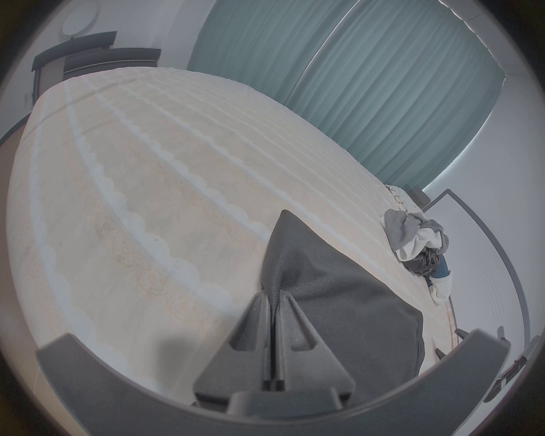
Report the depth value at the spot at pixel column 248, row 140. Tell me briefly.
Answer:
Around 25.9 centimeters.
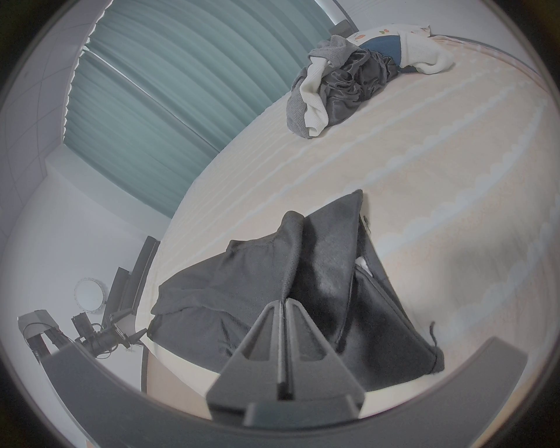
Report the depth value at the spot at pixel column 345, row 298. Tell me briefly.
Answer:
Around 9.3 centimeters.
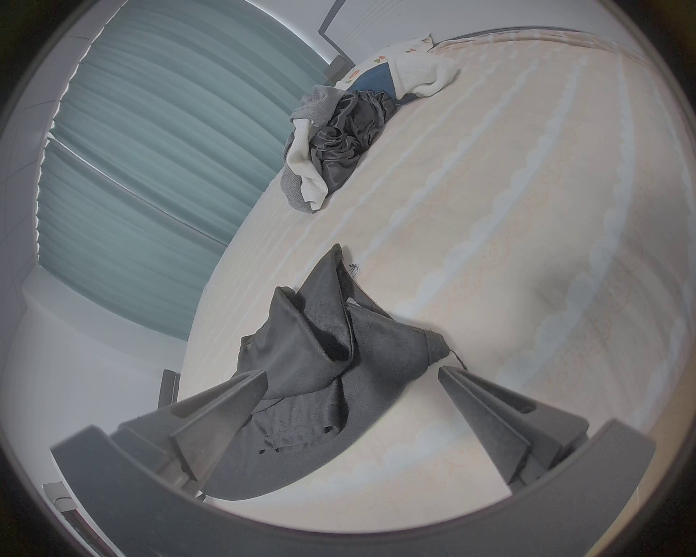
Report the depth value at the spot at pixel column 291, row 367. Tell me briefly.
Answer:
Around 15.4 centimeters.
